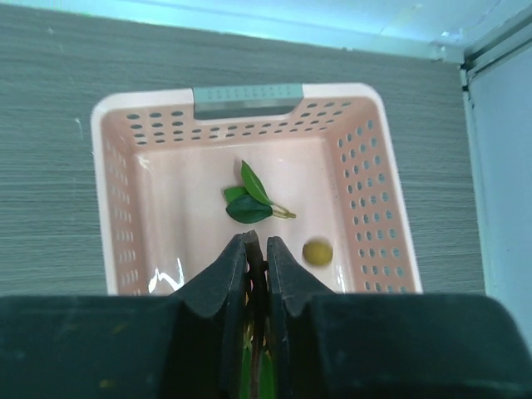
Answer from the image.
Tell me the distance from the camera to the green leaf seen at [244, 209]. (Unit: inches)
Approx. 11.5 in.

How about the green leaf seen at [244, 209], does it exceed 2 in across? Reply YES or NO.
NO.

Depth to the pink basket, please. (Unit: inches)
Approx. 12.7 in.

